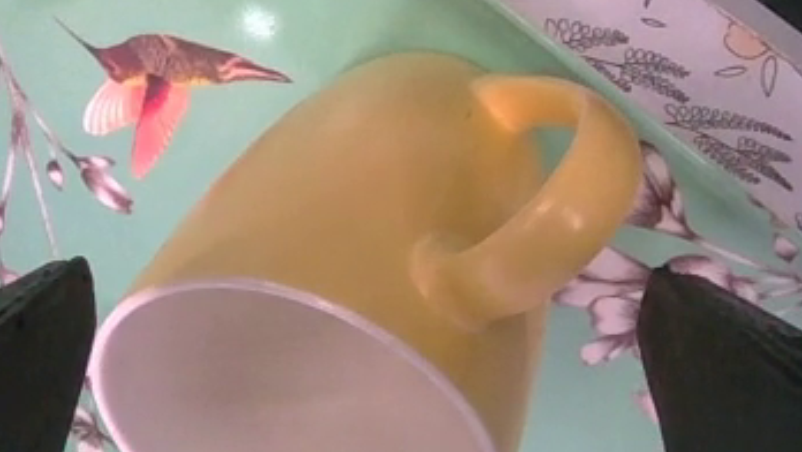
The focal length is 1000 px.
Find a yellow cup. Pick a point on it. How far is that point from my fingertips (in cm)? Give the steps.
Where the fingertips would meet: pixel (365, 299), depth ≈ 14.9 cm
Yellow cup: pixel (420, 268), depth ≈ 16.7 cm
Forward = object depth − fingertip depth = 16.7 − 14.9 = 1.8 cm
Right of the fingertips ≈ 0.9 cm
Down from the fingertips ≈ -0.3 cm
Straight-line distance = √(forward² + right² + down²) = √(1.8² + 0.9² + (-0.3)²) = 2.0 cm
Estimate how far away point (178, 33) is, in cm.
26.7
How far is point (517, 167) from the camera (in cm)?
20.5
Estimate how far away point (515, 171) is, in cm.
20.3
